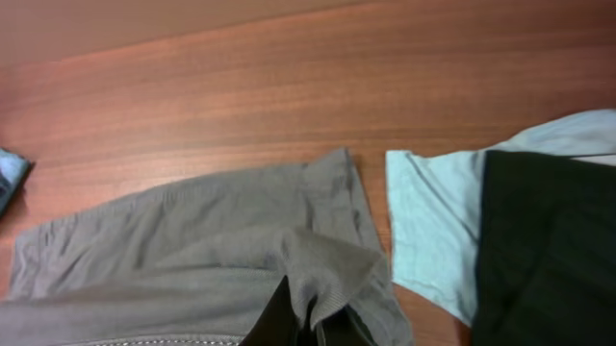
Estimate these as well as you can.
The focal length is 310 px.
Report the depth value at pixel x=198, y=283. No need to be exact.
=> Roughly 36 cm from the viewpoint.
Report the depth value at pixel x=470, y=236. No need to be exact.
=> Roughly 32 cm from the viewpoint.
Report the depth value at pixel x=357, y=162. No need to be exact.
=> Roughly 38 cm from the viewpoint.
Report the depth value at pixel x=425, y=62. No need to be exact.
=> Roughly 41 cm from the viewpoint.
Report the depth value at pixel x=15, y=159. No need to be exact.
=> Roughly 53 cm from the viewpoint.
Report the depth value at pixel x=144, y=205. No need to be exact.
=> Roughly 44 cm from the viewpoint.
